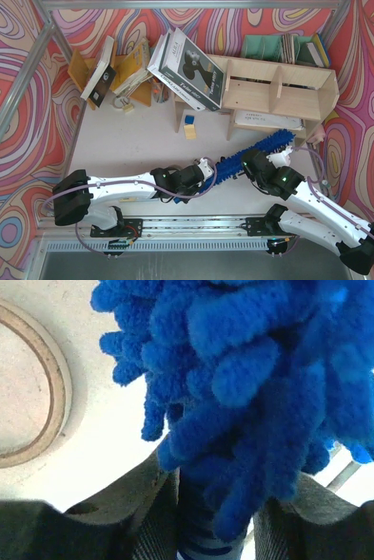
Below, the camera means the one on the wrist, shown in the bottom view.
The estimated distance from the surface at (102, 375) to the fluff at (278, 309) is fourteen centimetres.
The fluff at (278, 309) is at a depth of seven centimetres.
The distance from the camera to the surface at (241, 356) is seven centimetres.
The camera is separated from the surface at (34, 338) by eighteen centimetres.
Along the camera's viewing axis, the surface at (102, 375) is twenty centimetres out.
